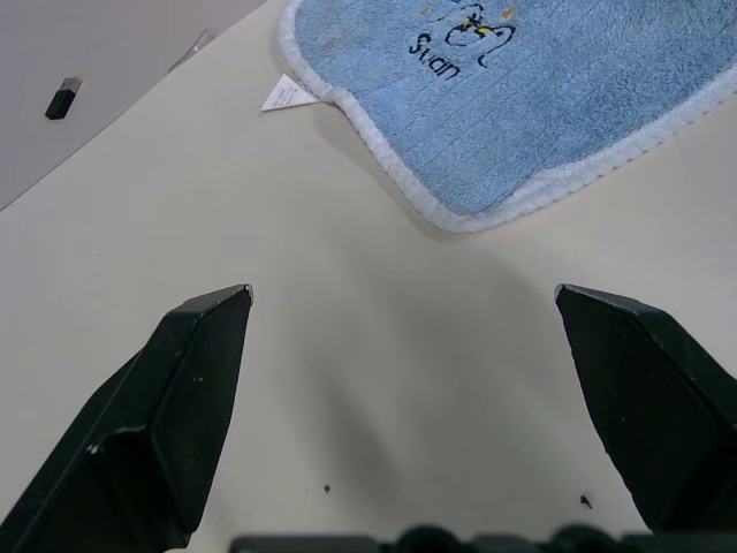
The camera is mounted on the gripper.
front-most of the point at (464,295), the point at (214,45): The point at (464,295)
dist the point at (372,80) to the point at (260,131): 7 centimeters
the point at (260,131) camera depth: 25 centimeters
the point at (690,153) camera depth: 17 centimeters
camera range to the point at (268,129): 25 centimeters
the point at (489,289) camera distance: 17 centimeters
